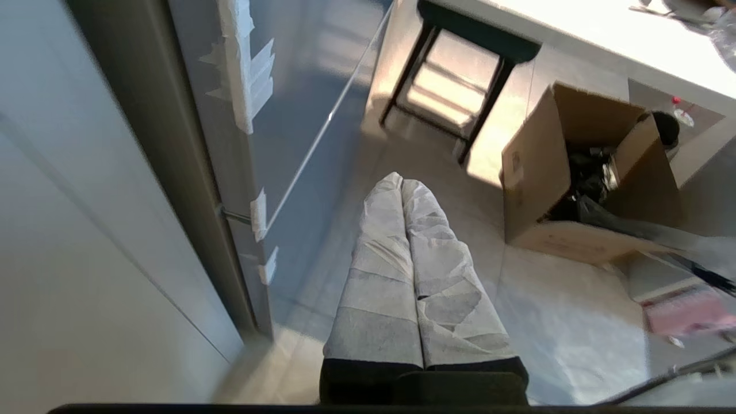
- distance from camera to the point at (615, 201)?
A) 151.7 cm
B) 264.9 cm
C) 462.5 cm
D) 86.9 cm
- A
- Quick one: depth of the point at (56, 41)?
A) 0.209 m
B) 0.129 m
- A
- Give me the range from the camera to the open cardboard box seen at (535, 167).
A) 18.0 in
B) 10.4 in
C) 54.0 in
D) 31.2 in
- C
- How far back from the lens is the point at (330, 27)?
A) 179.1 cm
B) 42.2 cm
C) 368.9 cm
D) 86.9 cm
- B
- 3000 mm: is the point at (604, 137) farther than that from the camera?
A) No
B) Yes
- A
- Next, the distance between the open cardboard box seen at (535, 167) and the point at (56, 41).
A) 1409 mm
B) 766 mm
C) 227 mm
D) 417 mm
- A
